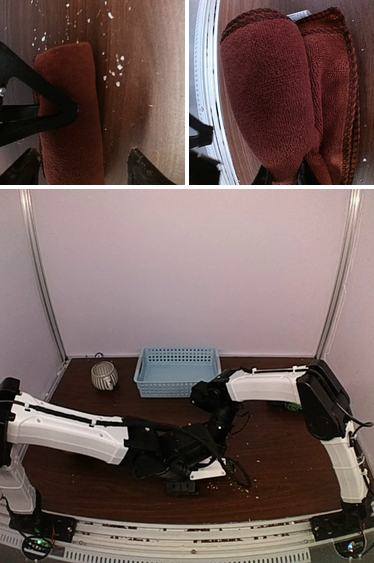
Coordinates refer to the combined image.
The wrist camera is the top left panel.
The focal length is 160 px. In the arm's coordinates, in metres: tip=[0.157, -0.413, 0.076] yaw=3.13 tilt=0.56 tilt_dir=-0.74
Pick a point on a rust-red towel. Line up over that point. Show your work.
Rust-red towel: at (66, 68)
Spot straight below the gripper: (110, 124)
Error right in the image ~ -0.027 m
Error up in the image ~ 0.055 m
Image right, in the arm's axes = (cos(yaw), sin(yaw)) = (cos(3.13), sin(3.13)) = (-1.000, 0.012)
Image up, in the arm's axes = (-sin(yaw), cos(yaw)) = (-0.012, -1.000)
Move = error right * image right + error up * image up = -0.027 * (-1.000, 0.012) + 0.055 * (-0.012, -1.000) = (0.026, -0.055) m
New position = tip + move = (0.157, -0.413) + (0.026, -0.055) = (0.183, -0.468) m
Distance to move = sqrt(0.026**2 + (-0.055)**2) = 0.061 m
Lined up already (within 0.02 m)? 0.061 >= 0.02, so no
